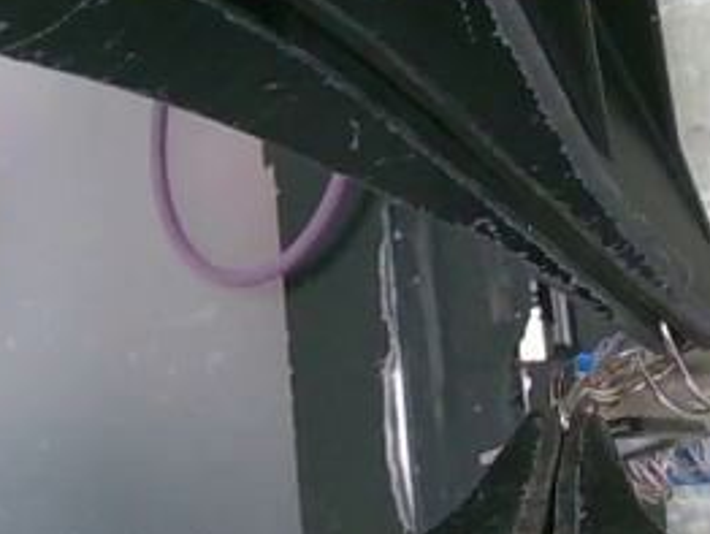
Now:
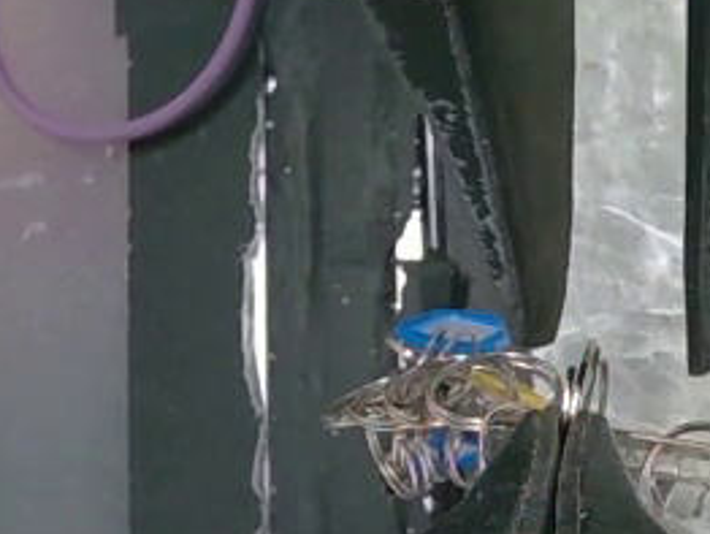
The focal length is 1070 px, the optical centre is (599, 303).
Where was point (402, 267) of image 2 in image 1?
[527, 369]
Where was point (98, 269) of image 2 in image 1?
[269, 393]
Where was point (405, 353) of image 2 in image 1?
hidden
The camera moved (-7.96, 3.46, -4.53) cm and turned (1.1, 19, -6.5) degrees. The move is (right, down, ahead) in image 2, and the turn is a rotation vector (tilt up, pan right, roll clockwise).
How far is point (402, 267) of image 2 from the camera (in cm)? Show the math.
Match in image 1: (527, 369)
Lens distortion: small
Without the rotation = (527, 369) rotated by (-1.1, -19, 6.5) degrees = (139, 365)
Parallax in x = 139 − 402 = -263 px
Pixels from centre = 139 − 599 = -460 px
Depth = (focal length × move right − pixels from centre × move ahead) ÷ parallax = (1070 × (-7.96) − (-460) × (-4.53)) ÷ (-263) = (-8517.2 − 2083.8) ÷ (-263) = -10601 ÷ (-263) = 40.3 cm
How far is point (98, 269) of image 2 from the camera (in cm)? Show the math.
Match in image 1: (269, 393)
Lens distortion: small
Without the rotation = (269, 393) rotated by (-1.1, -19, 6.5) degrees = (-194, 365)
Parallax in x = -194 − 98 = -292 px
Pixels from centre = -194 − 599 = -793 px
Depth = (focal length × move right − pixels from centre × move ahead) ÷ parallax = (1070 × (-7.96) − (-793) × (-4.53)) ÷ (-292) = (-8517.2 − 3592.29) ÷ (-292) = -12109.49 ÷ (-292) = 41.5 cm
